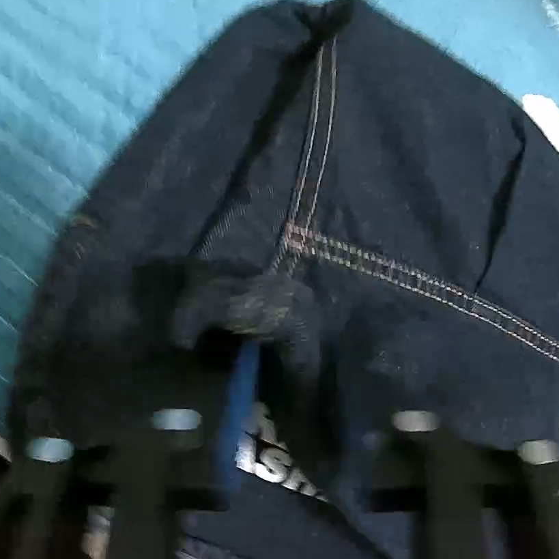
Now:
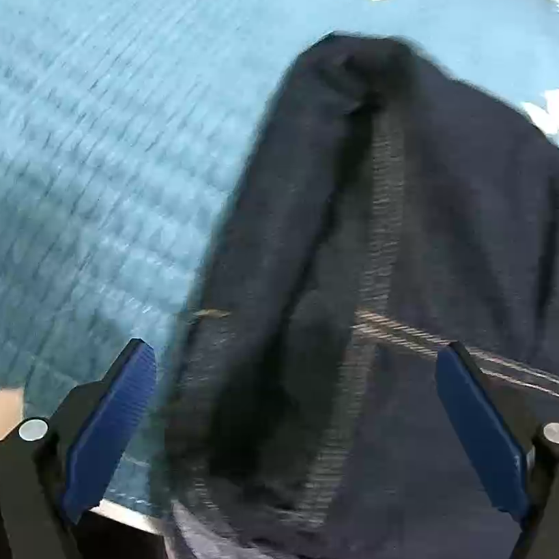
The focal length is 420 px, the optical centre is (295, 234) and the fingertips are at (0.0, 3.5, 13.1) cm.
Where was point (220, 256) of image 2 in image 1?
[109, 172]
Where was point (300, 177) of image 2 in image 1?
[212, 109]
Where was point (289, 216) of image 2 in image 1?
[189, 143]
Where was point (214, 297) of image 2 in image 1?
[91, 210]
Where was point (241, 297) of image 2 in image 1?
[116, 212]
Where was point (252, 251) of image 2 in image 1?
[142, 171]
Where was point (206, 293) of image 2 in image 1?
[85, 206]
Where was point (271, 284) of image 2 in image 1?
[150, 203]
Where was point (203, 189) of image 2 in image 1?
[117, 112]
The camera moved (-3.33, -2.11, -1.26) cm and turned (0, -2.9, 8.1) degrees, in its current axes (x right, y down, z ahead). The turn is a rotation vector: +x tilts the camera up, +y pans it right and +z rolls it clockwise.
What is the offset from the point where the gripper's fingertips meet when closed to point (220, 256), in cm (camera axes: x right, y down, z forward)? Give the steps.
Same point in image 1: (109, 172)
Lens distortion: too large to triangulate
Depth ≈ 15.4 cm
Right of the camera = (x - centre x) × depth / focal length = (220 - 295) × 15.4 / 420 = -2.8 cm
Down from the camera = (y - centre y) × depth / focal length = (256 - 234) × 15.4 / 420 = 0.8 cm
From the fingertips = (right, down, depth) - fingertips = (-2.8, 0.8, 15.4) - (0.0, 3.5, 13.1) = (-2.8, -2.7, 2.3) cm
Is that point where the fingertips would close? no
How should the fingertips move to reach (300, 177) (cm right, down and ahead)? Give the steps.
Same point in image 1: (212, 109)
Lens distortion: small
With the camera's turn undone = (212, 109) rotated by (0, 2.9, -8.1) degrees = (217, 122)
Parallax in x = 217 - 300 = -83 px
Pixels from centre = 217 - 295 = -78 px
Depth = (focal length × move right - pixels from centre × move ahead) / parallax = (420 × (-3.33) - (-78) × (-1.26)) / (-83) = (-1398.6 - 98.28) / (-83) = -1496.88 / (-83) = 18.0 cm
Right of the camera = (x - centre x) × depth / focal length = (300 - 295) × 18.0 / 420 = 0.2 cm
Down from the camera = (y - centre y) × depth / focal length = (177 - 234) × 18.0 / 420 = -2.4 cm
From the fingertips = (right, down, depth) - fingertips = (0.2, -2.4, 18.0) - (0.0, 3.5, 13.1) = (0.2, -5.9, 4.9) cm
Is that point where the fingertips would close? no
